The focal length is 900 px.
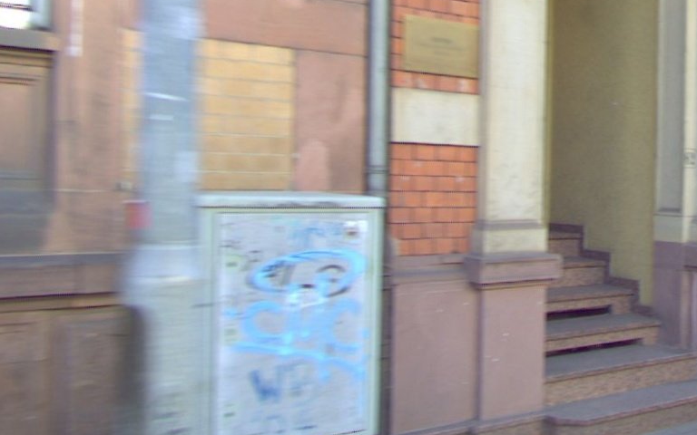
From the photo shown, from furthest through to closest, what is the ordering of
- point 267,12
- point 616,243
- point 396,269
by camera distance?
1. point 616,243
2. point 396,269
3. point 267,12

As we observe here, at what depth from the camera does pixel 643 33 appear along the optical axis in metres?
5.71

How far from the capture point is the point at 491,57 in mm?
4484

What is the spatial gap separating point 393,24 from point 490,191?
93 cm

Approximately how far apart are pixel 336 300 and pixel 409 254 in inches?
28.8

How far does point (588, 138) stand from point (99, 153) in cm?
362

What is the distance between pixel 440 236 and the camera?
4.47 meters

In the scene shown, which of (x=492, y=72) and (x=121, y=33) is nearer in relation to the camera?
(x=121, y=33)

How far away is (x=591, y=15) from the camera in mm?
6131

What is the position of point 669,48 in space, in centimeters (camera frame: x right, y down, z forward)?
(202, -104, 543)

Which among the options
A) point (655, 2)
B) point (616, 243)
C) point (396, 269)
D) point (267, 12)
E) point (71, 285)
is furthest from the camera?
point (616, 243)

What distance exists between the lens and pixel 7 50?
143 inches

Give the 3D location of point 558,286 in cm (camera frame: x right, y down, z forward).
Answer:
(135, 44, 570)

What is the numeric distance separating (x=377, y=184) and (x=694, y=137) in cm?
232

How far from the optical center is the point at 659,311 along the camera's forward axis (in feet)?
18.2

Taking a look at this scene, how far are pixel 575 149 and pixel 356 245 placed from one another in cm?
306

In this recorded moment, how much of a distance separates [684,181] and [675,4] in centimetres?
110

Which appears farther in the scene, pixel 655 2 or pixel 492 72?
pixel 655 2

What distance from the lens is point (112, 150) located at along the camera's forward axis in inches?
146

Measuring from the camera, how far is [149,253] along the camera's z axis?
371 centimetres

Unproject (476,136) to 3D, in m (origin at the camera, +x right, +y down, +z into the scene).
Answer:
(0.64, -0.40, 4.51)

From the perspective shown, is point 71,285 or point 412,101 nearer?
point 71,285

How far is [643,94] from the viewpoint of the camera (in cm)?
571
